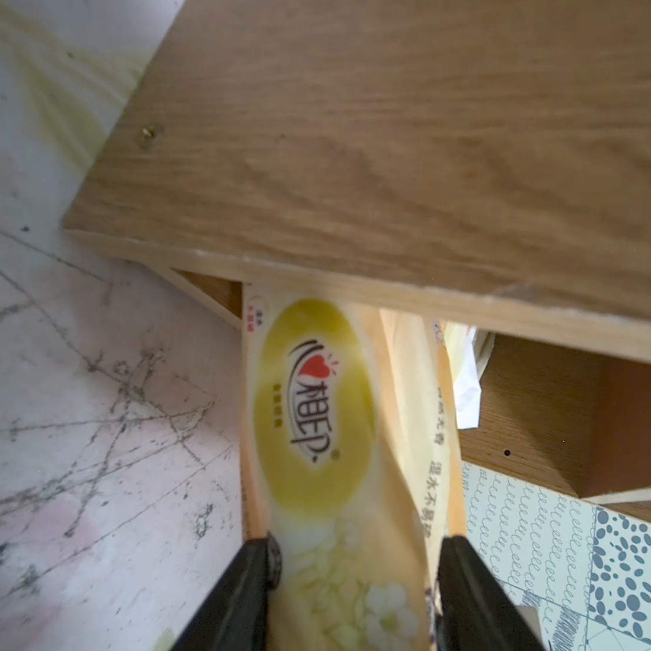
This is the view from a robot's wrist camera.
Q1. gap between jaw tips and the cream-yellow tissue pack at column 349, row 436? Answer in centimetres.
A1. 3.3 centimetres

